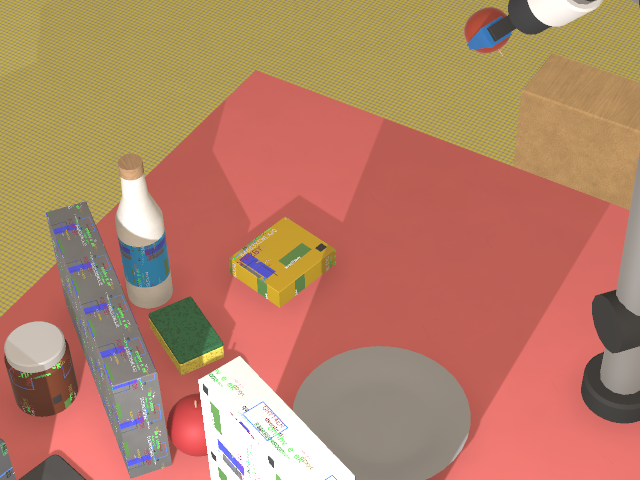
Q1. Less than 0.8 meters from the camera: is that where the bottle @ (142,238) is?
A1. No.

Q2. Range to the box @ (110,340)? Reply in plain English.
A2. Measured from the camera, the box @ (110,340) is 1.52 meters away.

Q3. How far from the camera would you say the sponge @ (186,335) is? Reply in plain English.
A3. The sponge @ (186,335) appears at a camera distance of 1.71 meters.

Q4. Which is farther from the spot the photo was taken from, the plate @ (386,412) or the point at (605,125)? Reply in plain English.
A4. Comparing how far the plate @ (386,412) and the point at (605,125) are from the camera, the farther is the point at (605,125).

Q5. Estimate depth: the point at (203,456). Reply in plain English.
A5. The depth of the point at (203,456) is 1.62 meters.

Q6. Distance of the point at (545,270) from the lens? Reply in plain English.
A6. In this image, the depth of the point at (545,270) is roughly 1.82 meters.

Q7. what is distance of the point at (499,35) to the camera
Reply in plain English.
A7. Along the camera's viewing axis, the point at (499,35) is 1.66 meters out.

